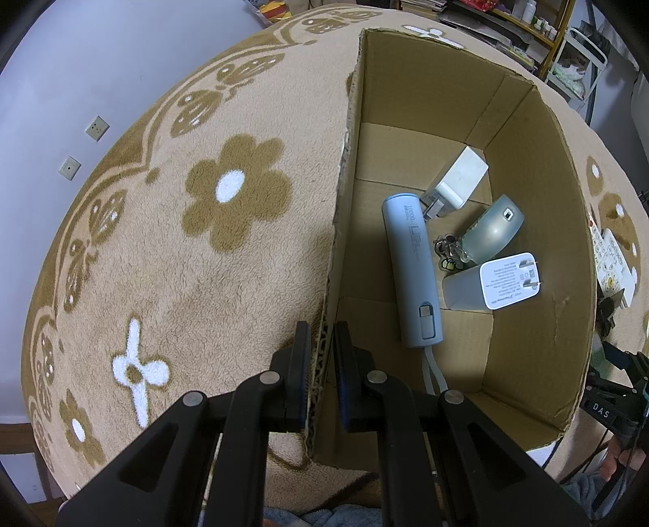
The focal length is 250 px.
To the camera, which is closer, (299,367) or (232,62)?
(299,367)

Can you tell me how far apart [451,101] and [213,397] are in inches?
9.89

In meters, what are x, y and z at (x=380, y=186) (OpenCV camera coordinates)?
(0.050, -0.066, 0.199)

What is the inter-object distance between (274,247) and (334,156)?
0.098 metres

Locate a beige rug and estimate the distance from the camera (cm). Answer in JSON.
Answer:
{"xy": [183, 243], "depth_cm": 20.7}

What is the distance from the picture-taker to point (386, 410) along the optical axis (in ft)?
0.205

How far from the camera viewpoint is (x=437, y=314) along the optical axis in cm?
15.2

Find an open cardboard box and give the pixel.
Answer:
(540, 227)

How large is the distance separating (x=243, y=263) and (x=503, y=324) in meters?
0.218

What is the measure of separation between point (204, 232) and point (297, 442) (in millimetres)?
197

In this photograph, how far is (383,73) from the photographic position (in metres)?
0.149

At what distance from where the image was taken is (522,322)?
0.442 feet

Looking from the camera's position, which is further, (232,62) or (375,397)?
(232,62)

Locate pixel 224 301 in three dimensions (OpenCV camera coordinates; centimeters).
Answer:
(-7.8, 3.0, 19.1)

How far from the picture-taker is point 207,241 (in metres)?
0.204

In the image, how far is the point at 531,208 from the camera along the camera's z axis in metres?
0.134

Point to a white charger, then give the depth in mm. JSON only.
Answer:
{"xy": [458, 178], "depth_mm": 150}

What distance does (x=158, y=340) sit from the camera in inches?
7.43

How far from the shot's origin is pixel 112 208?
0.773 feet

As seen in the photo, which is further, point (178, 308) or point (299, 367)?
point (178, 308)

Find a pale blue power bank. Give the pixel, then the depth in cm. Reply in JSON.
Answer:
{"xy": [414, 272], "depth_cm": 15.9}
